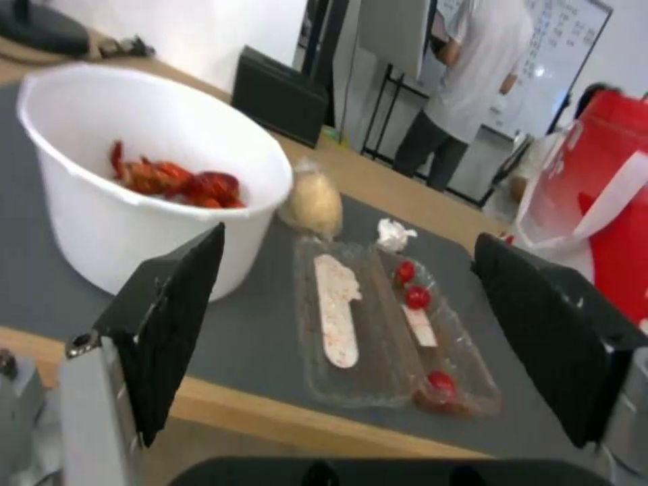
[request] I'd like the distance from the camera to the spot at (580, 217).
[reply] Depth: 418 mm.
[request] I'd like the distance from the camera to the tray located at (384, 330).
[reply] Depth: 363 mm.
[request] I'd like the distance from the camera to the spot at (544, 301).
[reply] Depth: 90 mm.
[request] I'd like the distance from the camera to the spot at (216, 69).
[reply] Depth: 793 mm.
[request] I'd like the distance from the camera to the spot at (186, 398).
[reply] Depth: 247 mm.
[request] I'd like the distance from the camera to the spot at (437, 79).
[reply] Depth: 2802 mm.
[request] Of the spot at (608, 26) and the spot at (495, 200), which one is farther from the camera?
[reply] It's the spot at (608, 26).
